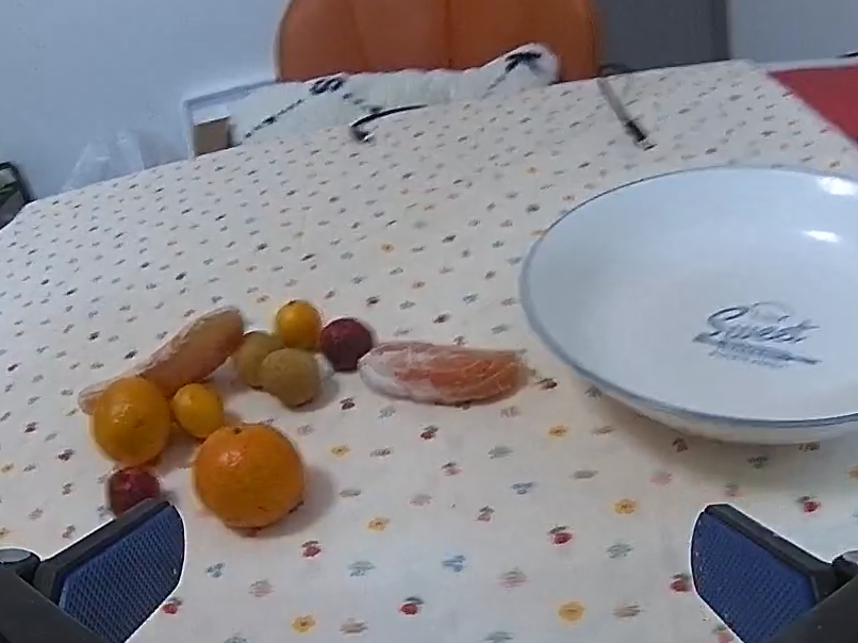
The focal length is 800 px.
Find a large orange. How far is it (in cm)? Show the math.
Pixel: (248, 473)
Edges: (243, 426), (254, 528)
Apparent size = √((254 - 243)² + (528 - 426)²) = 103 px
Real size ≈ 3.9 cm
Distance = focal length × real size / apparent size = 800 × 3.9 / 103 = 30.3 cm
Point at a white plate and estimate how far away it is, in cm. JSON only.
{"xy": [744, 304], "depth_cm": 34.9}
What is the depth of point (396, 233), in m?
0.487
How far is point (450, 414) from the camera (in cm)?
33.2
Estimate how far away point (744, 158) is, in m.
0.496
